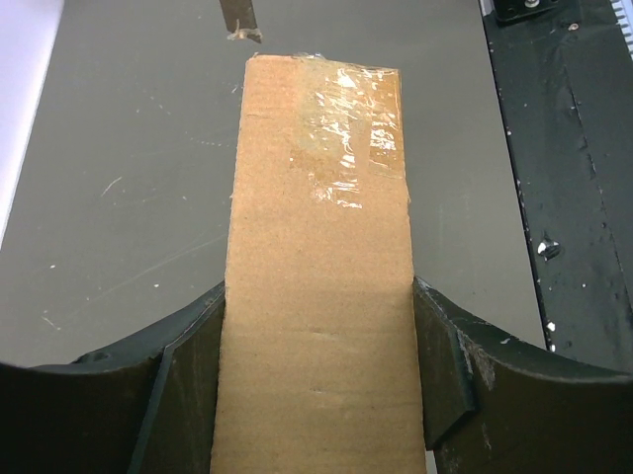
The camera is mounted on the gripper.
**Find the distance between pixel (399, 347) and the camera. [meters]**
0.12

**Find the distance between pixel (267, 150) and the camera. [meters]**
0.14

**Find the distance between pixel (25, 125) and the camera. [meters]**
0.65

**Find the distance between pixel (218, 186) and the camera. [meters]**
0.47

**Find the distance between pixel (18, 326) and the camera. [meters]**
0.51

